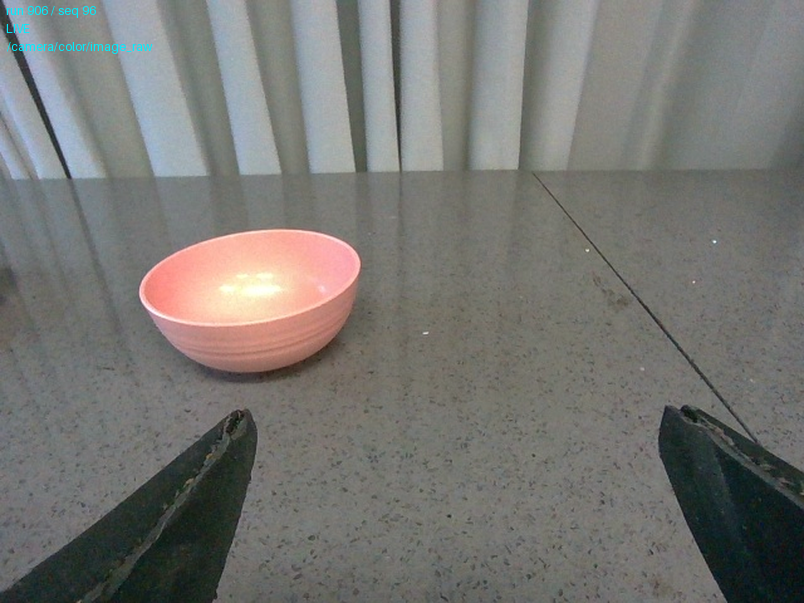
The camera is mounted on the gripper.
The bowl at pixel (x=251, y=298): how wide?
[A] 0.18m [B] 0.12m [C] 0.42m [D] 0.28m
[B]
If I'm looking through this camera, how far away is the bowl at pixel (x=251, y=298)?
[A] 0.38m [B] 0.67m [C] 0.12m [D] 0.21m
[A]
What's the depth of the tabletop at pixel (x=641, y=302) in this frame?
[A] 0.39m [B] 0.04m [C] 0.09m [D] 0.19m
[A]
